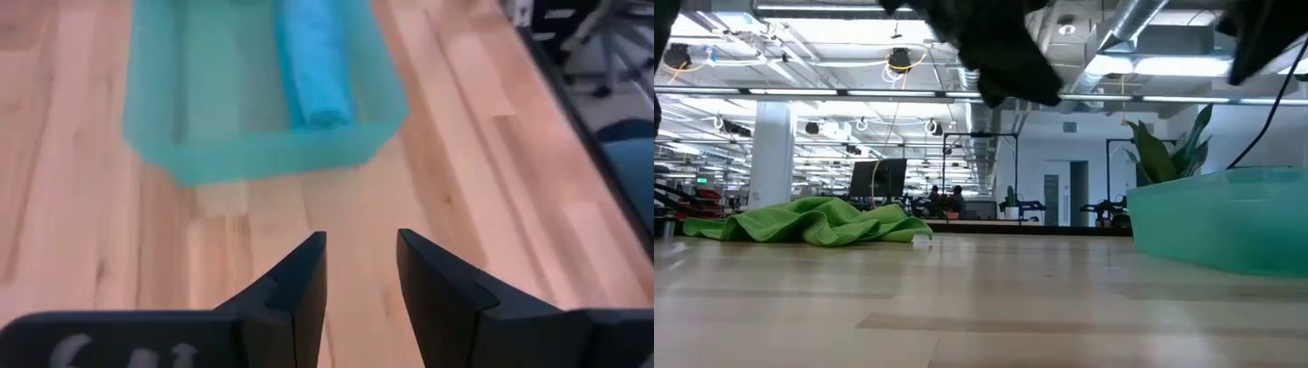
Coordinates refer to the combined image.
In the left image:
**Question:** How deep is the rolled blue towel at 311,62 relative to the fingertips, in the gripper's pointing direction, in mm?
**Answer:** 199 mm.

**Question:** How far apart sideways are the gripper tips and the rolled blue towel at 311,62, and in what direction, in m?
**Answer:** Left: 0.027 m.

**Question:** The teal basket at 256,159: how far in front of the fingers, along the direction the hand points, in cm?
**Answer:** 13.6 cm.

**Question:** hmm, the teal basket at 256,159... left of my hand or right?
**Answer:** Left.

